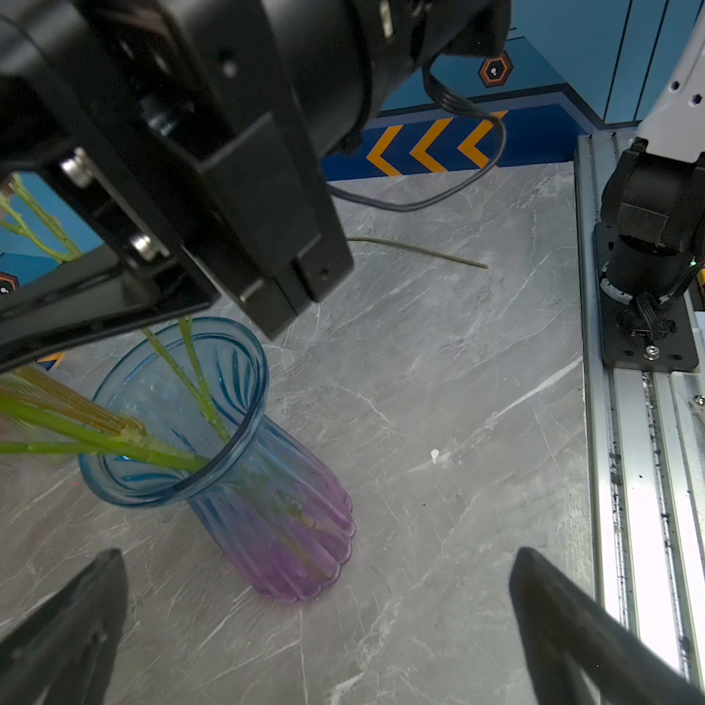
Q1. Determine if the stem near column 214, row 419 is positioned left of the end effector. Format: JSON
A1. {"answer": true}

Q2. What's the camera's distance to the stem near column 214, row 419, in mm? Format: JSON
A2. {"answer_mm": 240}

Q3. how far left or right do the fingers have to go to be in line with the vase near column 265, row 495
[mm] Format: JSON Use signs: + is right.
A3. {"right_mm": -30}

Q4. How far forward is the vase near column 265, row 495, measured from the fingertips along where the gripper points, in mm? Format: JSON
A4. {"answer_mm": 111}

